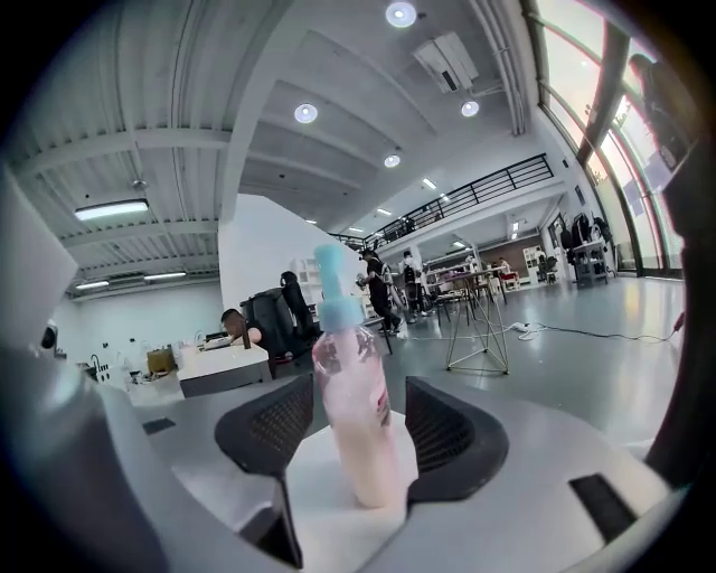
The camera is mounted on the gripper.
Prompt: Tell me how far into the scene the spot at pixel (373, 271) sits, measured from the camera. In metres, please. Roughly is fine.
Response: Approximately 2.79 m.

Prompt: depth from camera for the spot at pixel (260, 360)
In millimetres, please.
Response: Approximately 674 mm.

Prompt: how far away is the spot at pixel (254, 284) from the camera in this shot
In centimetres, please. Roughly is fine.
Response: Approximately 285 cm.

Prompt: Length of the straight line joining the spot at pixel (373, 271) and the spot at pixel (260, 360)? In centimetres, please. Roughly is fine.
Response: Approximately 234 cm.

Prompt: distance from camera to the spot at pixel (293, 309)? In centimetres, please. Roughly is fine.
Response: Approximately 193 cm.

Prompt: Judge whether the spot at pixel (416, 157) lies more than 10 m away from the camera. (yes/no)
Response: No.

